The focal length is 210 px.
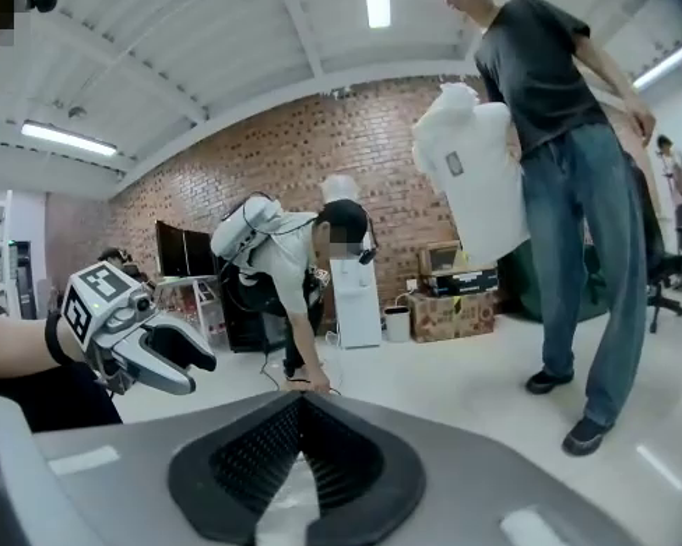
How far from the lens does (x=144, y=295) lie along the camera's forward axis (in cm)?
19.8

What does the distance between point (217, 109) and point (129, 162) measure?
5.763 ft

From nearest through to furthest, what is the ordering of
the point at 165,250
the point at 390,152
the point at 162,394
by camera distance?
the point at 162,394 < the point at 165,250 < the point at 390,152

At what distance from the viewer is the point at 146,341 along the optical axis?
18.0 cm

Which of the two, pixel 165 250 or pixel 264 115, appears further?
pixel 264 115

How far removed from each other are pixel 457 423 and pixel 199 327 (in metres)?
2.03

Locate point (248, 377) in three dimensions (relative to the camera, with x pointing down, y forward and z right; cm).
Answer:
(68.6, 118.3, -59.1)

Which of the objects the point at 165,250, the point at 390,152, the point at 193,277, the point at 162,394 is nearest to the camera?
the point at 162,394

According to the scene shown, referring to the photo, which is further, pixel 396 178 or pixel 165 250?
pixel 396 178

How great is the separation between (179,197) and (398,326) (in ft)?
9.23

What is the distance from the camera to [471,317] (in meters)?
1.43

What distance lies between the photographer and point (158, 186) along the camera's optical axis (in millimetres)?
2124

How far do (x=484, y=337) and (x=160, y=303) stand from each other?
10.045 ft

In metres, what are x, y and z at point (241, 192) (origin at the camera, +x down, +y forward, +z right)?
(-0.876, 1.998, -1.024)

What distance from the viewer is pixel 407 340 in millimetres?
1542

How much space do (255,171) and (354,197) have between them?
3.812 feet

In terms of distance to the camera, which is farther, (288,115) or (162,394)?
(288,115)

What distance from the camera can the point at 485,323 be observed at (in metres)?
1.42

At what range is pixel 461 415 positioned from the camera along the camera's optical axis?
2.235ft

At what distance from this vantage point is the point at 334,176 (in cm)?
156.5

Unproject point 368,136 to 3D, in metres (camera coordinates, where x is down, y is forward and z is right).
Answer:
(-1.304, 1.864, 0.292)

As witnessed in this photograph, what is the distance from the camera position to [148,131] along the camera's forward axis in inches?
72.11

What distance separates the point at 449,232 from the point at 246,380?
2.00 meters
